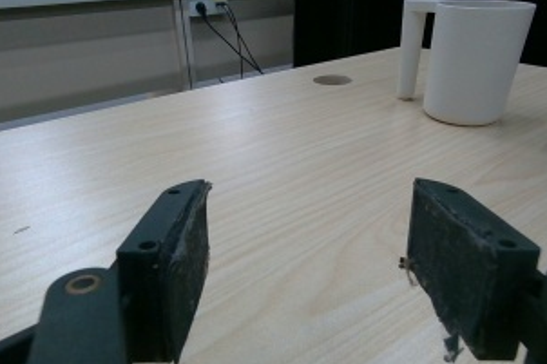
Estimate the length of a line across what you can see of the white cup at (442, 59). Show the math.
True size ~ 10.6 cm
Edge pixels: (401, 56), (517, 65)
Apparent size = sqrt((517 - 401)**2 + (65 - 56)**2) = 116 px
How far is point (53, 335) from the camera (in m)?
0.056
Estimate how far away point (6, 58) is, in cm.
125.3
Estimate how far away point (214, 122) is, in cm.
37.4
